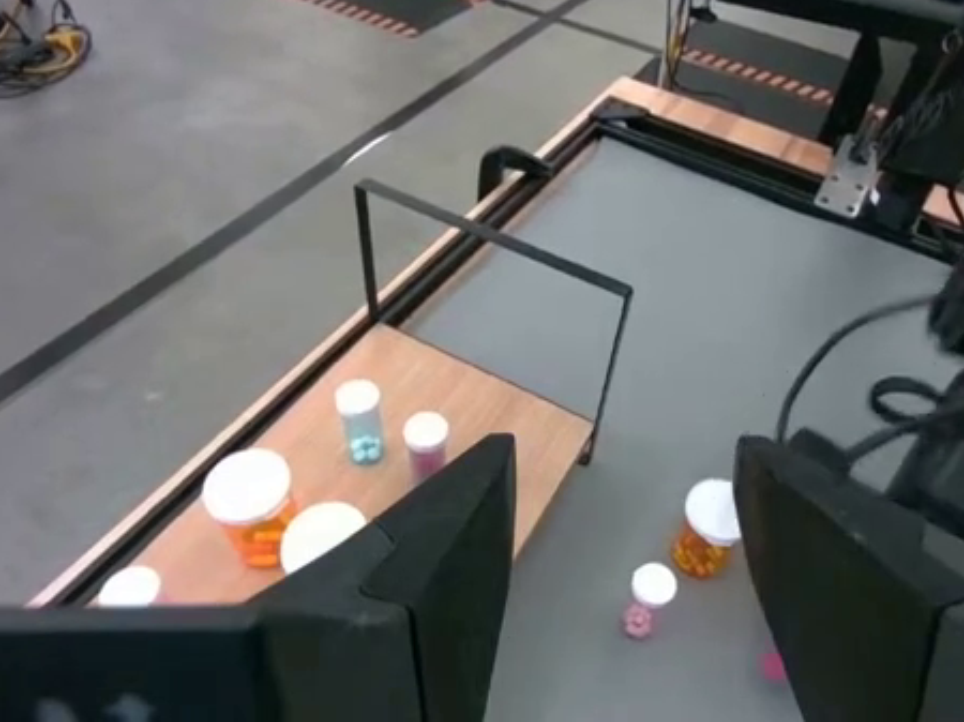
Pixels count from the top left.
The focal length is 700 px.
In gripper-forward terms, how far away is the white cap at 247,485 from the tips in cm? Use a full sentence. The forward offset of the white cap at 247,485 from the gripper's fingertips along the approach axis is 22.1 centimetres.
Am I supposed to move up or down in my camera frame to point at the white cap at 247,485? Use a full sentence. In the gripper's camera frame, the direction toward the white cap at 247,485 is down.
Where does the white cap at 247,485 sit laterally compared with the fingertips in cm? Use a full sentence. Taken left-right from the claw, the white cap at 247,485 is located 17.9 centimetres to the left.
